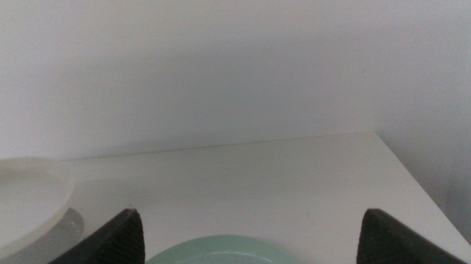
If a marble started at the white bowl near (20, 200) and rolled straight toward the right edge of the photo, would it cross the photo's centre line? yes
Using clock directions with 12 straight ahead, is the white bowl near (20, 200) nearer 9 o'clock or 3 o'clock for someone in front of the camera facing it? 3 o'clock
